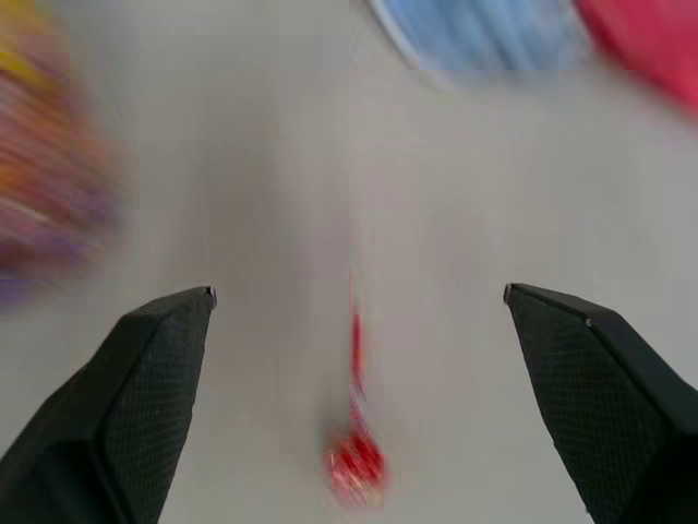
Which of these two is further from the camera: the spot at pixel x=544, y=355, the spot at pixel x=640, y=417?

the spot at pixel x=544, y=355

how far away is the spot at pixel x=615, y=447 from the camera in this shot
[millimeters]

65mm

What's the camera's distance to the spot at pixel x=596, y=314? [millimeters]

75mm

